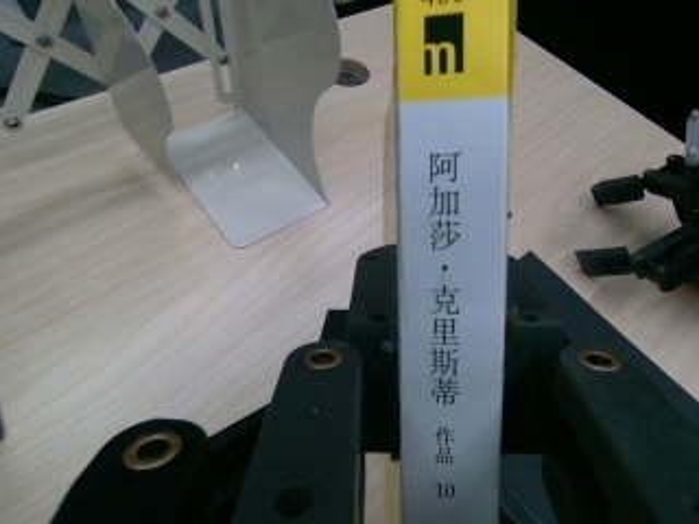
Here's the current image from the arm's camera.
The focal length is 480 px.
**For this image, determine the depth of the spot at (36, 280).
(a) 65.0 cm (b) 33.1 cm**
b

**The spot at (586, 171) and the spot at (99, 367): distance?
(a) 25.4 cm (b) 75.2 cm (c) 43.7 cm**
c

**Let me know the depth of the spot at (160, 199).
(a) 37.8 cm (b) 20.9 cm**
a

**What's the camera's distance to the spot at (99, 367)?
(a) 30.0 cm (b) 63.9 cm**
a

**How far from the camera would you say the spot at (278, 175) is?
(a) 78.9 cm (b) 40.2 cm**
b

**Between the spot at (199, 444) and the spot at (551, 232), which is nearer the lens?
(a) the spot at (199, 444) (b) the spot at (551, 232)**
a

**How far is the spot at (586, 171) from me, looking through this camera?
(a) 71.8 cm (b) 44.5 cm (c) 27.5 cm**
b

